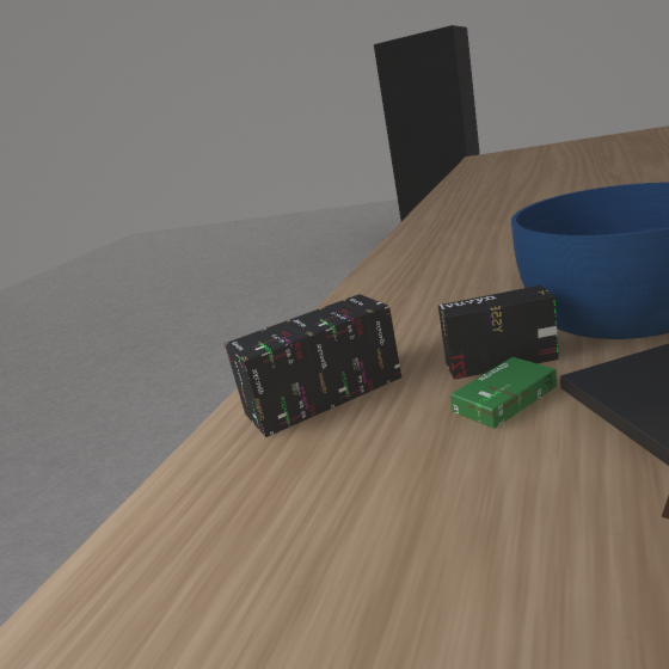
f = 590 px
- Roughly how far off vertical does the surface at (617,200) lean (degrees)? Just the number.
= 1
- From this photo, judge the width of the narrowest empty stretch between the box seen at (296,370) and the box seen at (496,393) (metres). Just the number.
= 0.07
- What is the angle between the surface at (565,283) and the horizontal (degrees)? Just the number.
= 83
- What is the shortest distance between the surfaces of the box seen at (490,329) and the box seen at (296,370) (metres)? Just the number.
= 0.04
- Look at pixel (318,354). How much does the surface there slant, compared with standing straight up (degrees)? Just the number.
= 0
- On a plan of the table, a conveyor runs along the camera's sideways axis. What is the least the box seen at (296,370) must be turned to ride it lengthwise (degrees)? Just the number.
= 28
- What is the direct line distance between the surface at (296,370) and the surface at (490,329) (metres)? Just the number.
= 0.15
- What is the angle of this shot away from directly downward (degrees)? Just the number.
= 68
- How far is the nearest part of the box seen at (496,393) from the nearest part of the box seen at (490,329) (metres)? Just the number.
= 0.01
